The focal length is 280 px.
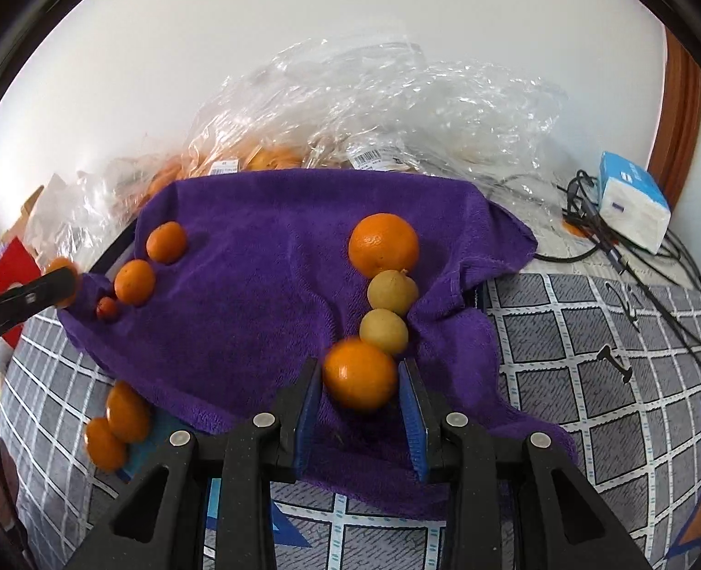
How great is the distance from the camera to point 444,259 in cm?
17.6

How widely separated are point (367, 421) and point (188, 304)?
15.0 cm

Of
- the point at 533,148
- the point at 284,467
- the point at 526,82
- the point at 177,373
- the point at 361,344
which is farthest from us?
the point at 533,148

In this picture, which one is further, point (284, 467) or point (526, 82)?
point (526, 82)

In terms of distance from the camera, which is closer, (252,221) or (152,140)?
(252,221)

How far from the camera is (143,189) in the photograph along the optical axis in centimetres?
27.8

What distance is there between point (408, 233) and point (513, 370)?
3.82 inches

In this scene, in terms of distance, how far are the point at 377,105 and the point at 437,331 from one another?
0.244 meters

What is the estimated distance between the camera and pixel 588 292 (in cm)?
14.7

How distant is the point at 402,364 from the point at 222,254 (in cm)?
17.5

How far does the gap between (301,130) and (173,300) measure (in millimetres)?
230

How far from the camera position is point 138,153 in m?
0.387

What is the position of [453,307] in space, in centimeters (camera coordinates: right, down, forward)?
(5.1, 1.1, 13.4)

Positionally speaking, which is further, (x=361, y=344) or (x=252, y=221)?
(x=252, y=221)

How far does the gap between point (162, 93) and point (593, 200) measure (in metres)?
0.642

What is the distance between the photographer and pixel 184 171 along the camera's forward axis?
311 millimetres

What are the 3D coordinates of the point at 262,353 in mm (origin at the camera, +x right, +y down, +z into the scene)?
(-50, 38, 151)

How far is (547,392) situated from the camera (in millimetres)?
116

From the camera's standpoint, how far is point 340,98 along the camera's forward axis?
0.270 m

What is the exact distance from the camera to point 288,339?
15.5 centimetres

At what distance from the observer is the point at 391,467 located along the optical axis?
81mm

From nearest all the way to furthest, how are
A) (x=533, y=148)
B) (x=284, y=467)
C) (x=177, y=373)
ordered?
(x=284, y=467) → (x=177, y=373) → (x=533, y=148)

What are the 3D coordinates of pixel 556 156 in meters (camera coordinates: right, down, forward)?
(0.287, -0.186, 0.289)
